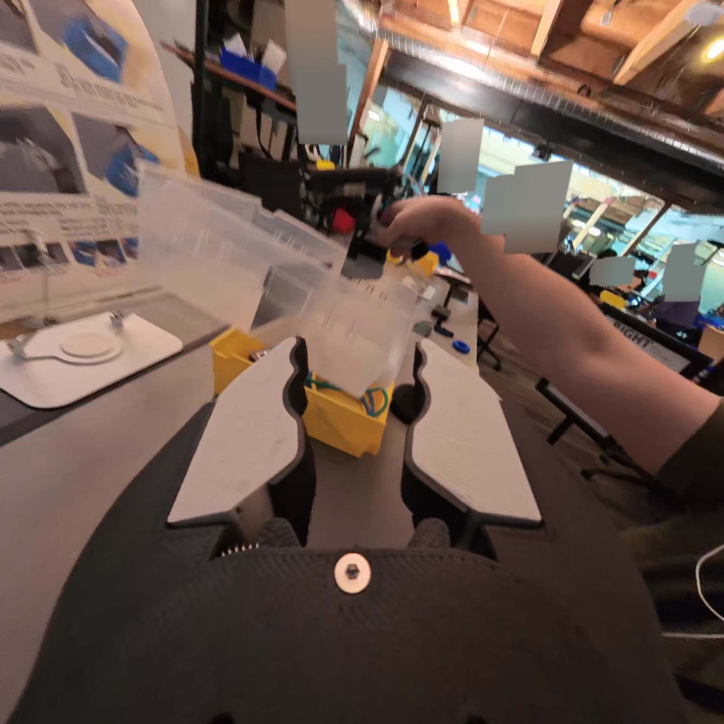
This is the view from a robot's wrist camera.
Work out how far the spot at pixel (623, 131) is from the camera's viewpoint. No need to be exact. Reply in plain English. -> From the lens, the spot at pixel (623, 131) is about 447 cm away.
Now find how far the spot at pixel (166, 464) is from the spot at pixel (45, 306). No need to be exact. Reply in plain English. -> The distance of the spot at pixel (45, 306) from the spot at pixel (166, 464) is about 39 cm.
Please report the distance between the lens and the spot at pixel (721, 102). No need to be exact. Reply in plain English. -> The distance from the camera to the spot at pixel (721, 102) is 382 cm.
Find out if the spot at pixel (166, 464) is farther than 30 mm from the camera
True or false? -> true
